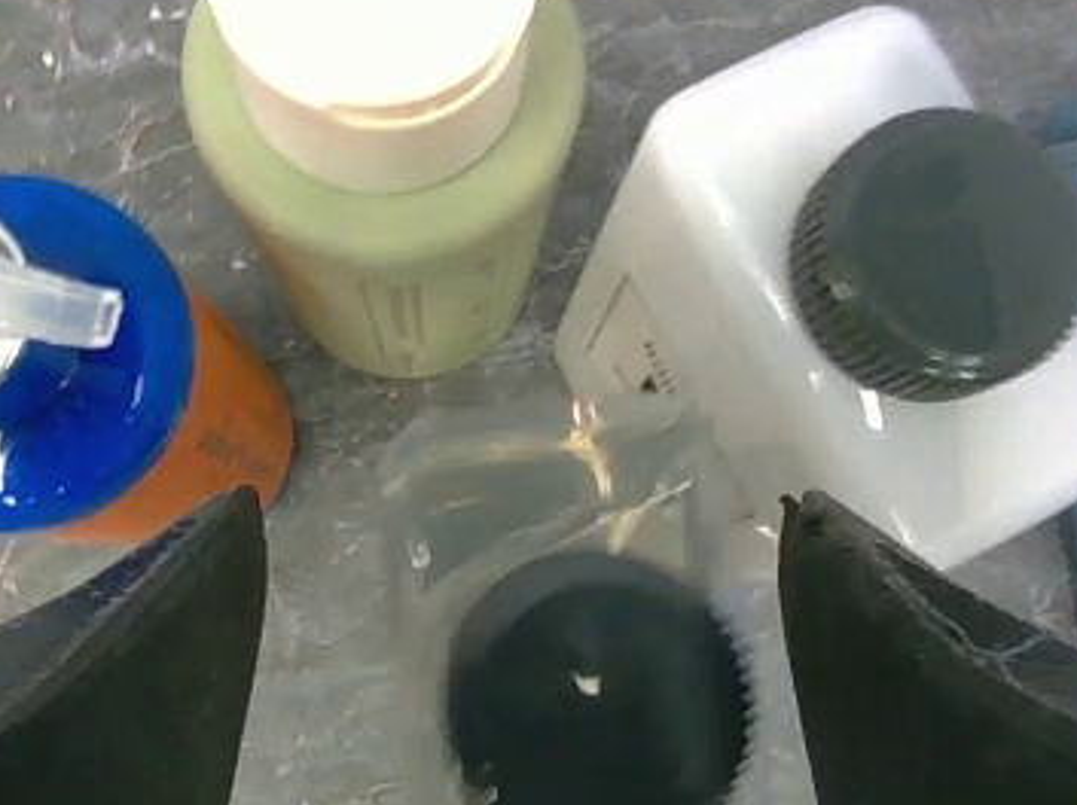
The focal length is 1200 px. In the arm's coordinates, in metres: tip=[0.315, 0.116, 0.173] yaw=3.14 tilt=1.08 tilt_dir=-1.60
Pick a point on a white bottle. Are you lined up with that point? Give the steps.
White bottle: at (834, 263)
Going straight down, the gripper lands at: (493, 582)
Error right in the picture ≈ 0.037 m
Error up in the picture ≈ 0.031 m
Picture right, in the arm's axes = (cos(yaw), sin(yaw)) = (cos(3.14), sin(3.14)) = (-1.000, 0.002)
Picture up, in the arm's axes = (-sin(yaw), cos(yaw)) = (-0.002, -1.000)
Move = error right × picture right + error up × picture up = 0.037 × (-1.000, 0.002) + 0.031 × (-0.002, -1.000) = (-0.037, -0.031) m
Goal = tip + move = (0.315, 0.116) + (-0.037, -0.031) = (0.278, 0.085) m
Length of the move = √((-0.037)² + (-0.031)²) = 0.048 m
Lined up (within 0.02 m)? 0.048 ≥ 0.02, so no
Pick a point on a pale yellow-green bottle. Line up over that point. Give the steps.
Pale yellow-green bottle: at (382, 56)
Going straight down, the gripper lands at: (493, 582)
Error right in the picture ≈ -0.019 m
Error up in the picture ≈ 0.066 m
Picture right, in the arm's axes = (cos(yaw), sin(yaw)) = (cos(3.14), sin(3.14)) = (-1.000, 0.002)
Picture up, in the arm's axes = (-sin(yaw), cos(yaw)) = (-0.002, -1.000)
Move = error right × picture right + error up × picture up = -0.019 × (-1.000, 0.002) + 0.066 × (-0.002, -1.000) = (0.019, -0.066) m
Goal = tip + move = (0.315, 0.116) + (0.019, -0.066) = (0.334, 0.050) m
Length of the move = √(0.019² + (-0.066)²) = 0.069 m
Lined up to begin with (within 0.02 m)? 0.069 ≥ 0.02, so no
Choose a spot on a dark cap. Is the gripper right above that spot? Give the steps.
Dark cap: at (944, 233)
Going straight down, the gripper lands at: (493, 582)
Error right in the picture ≈ 0.050 m
Error up in the picture ≈ 0.034 m
Picture right, in the arm's axes = (cos(yaw), sin(yaw)) = (cos(3.14), sin(3.14)) = (-1.000, 0.002)
Picture up, in the arm's axes = (-sin(yaw), cos(yaw)) = (-0.002, -1.000)
Move = error right × picture right + error up × picture up = 0.050 × (-1.000, 0.002) + 0.034 × (-0.002, -1.000) = (-0.050, -0.034) m
Goal = tip + move = (0.315, 0.116) + (-0.050, -0.034) = (0.265, 0.082) m
Length of the move = √((-0.050)² + (-0.034)²) = 0.060 m
Lined up (within 0.02 m)? 0.060 ≥ 0.02, so no
